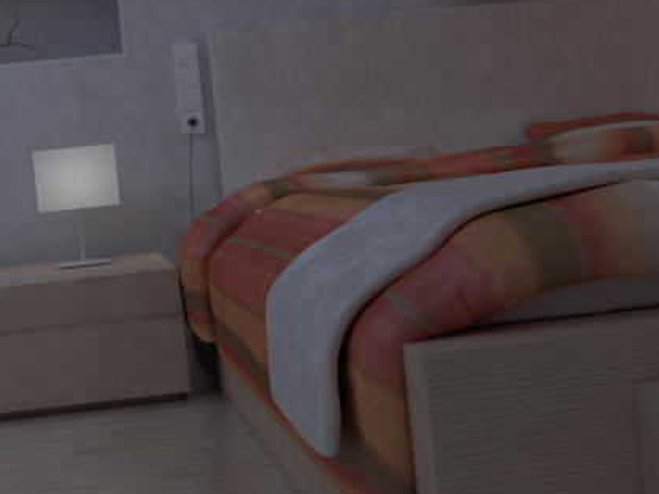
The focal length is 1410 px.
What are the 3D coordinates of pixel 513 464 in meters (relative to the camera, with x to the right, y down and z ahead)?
(0.18, 0.22, 1.47)

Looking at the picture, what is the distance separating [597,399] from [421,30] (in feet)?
10.0

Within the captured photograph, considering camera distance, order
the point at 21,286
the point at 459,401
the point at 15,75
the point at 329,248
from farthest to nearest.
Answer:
the point at 15,75 → the point at 21,286 → the point at 329,248 → the point at 459,401

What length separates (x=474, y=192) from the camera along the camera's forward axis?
179 centimetres

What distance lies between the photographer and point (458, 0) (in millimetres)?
4554

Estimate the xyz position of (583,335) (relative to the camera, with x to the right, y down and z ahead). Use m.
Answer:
(0.26, 0.09, 1.48)

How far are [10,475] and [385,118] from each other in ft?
6.62

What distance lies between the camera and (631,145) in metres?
3.48

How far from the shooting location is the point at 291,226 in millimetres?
2589

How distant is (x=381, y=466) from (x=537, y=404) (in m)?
0.19

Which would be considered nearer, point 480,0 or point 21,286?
point 21,286

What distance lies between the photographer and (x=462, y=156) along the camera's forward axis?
3.60 meters

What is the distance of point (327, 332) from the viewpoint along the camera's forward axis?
166 cm

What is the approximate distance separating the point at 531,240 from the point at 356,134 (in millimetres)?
2864

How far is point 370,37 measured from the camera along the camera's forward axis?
4403 mm

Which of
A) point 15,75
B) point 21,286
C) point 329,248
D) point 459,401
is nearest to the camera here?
point 459,401

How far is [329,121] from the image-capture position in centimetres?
439

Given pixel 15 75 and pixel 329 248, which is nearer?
pixel 329 248

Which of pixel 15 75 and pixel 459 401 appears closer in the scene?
pixel 459 401

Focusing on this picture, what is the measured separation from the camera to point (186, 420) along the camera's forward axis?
323cm

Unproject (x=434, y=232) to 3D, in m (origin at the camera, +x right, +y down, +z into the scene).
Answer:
(0.12, -0.02, 1.66)

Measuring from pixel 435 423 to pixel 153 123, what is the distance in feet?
10.0

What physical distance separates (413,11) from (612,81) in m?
0.67
